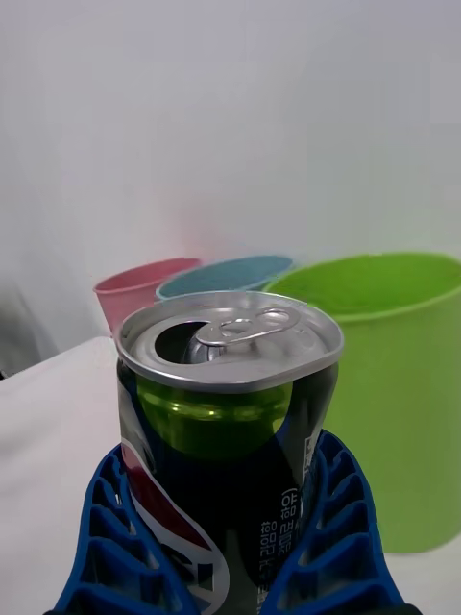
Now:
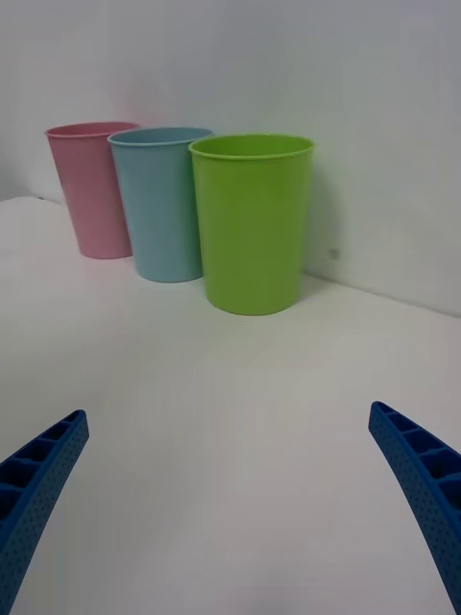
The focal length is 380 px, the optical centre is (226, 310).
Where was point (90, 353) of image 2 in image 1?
out of view
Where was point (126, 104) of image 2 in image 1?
[187, 241]
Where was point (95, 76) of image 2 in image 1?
[154, 217]
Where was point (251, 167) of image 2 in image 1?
[369, 335]
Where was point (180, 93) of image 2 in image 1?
[246, 222]
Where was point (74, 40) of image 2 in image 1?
[132, 187]
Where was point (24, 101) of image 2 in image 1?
[94, 250]
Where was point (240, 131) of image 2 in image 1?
[331, 257]
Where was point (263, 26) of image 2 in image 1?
[348, 125]
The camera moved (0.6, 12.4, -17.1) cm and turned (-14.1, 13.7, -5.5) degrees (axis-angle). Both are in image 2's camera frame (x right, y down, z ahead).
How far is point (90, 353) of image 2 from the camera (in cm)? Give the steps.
In image 1: out of view, so can't triangulate
Estimated depth ≈ 48.8 cm
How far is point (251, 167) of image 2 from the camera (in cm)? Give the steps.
In image 1: (369, 335)
Lens distortion: small
Without the rotation = (369, 335) rotated by (14.1, -13.7, 5.5) degrees = (274, 250)
Shift in y = 250 − 167 = 83 px
Pixels from centre = 250 − 310 = -60 px
Depth = (focal length × move down − pixels from centre × move ahead) / shift = (380 × 12.4 − (-60) × (-17.1)) / 83 = (4712 − 1026) / 83 = 3686 / 83 = 44.4 cm
